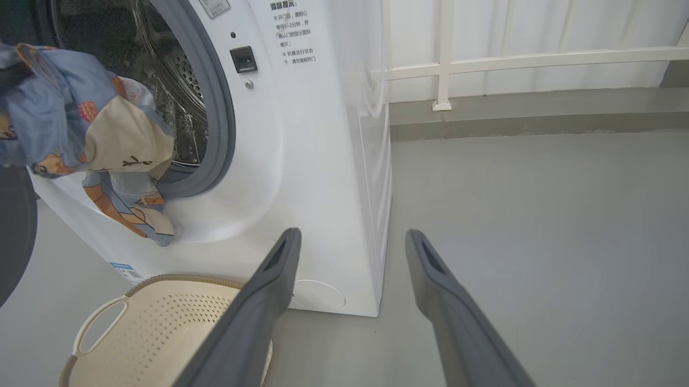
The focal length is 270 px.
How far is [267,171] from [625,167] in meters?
0.97

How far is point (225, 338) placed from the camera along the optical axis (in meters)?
0.06

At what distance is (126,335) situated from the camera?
457mm

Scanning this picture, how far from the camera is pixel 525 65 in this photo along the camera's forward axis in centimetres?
90.3

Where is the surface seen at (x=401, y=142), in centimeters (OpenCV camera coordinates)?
(22.0, -20.3, 101.1)

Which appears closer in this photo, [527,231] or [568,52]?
[527,231]

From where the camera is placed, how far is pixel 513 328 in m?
0.44

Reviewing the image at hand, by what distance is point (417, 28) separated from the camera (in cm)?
90.5

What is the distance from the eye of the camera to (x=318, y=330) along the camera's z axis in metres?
0.49

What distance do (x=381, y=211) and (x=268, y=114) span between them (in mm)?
276

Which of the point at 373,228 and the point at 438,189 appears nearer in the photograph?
the point at 373,228

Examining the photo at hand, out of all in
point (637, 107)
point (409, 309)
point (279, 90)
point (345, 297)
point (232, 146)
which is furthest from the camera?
point (637, 107)

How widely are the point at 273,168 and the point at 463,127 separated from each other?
0.83 m

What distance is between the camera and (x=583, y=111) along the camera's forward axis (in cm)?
85.3

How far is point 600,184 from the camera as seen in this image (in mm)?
673

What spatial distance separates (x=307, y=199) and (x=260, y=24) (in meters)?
0.18

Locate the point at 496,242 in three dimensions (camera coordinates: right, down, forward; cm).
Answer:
(34.0, 10.7, 58.4)
